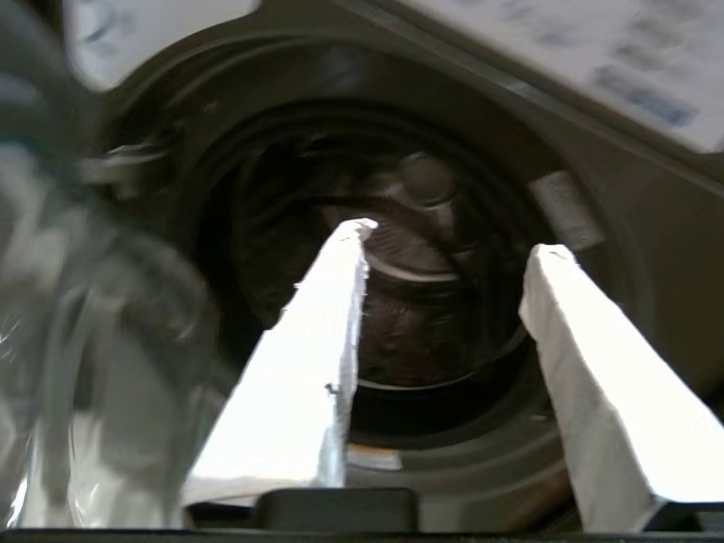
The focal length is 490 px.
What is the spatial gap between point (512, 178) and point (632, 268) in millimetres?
116

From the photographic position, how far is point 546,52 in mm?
278

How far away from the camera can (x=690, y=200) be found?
1.008 feet

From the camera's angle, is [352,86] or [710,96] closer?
[710,96]

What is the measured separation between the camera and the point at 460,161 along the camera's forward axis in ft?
1.310

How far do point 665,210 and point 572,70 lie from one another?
0.118 metres

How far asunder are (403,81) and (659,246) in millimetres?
224

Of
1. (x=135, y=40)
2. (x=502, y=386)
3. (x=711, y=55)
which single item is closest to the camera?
(x=711, y=55)

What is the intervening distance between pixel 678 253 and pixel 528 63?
17.5cm

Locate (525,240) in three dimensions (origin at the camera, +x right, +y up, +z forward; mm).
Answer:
(139, 27, 410)

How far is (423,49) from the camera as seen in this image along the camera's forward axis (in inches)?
11.83

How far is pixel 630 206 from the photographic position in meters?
0.321

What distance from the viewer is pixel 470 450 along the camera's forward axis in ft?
1.922

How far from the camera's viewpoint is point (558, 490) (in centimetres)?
54.7

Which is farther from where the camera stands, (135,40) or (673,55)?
(135,40)

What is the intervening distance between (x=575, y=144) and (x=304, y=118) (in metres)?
0.216

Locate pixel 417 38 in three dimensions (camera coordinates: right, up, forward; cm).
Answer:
(3.4, 14.1, 29.7)

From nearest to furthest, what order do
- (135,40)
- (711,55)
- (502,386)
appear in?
(711,55)
(135,40)
(502,386)

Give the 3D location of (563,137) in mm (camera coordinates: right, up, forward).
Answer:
(130, 86, 307)

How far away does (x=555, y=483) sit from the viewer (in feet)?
1.759

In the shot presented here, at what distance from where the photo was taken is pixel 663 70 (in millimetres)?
266

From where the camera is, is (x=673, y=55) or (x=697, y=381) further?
(x=697, y=381)

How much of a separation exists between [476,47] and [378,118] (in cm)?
12.2
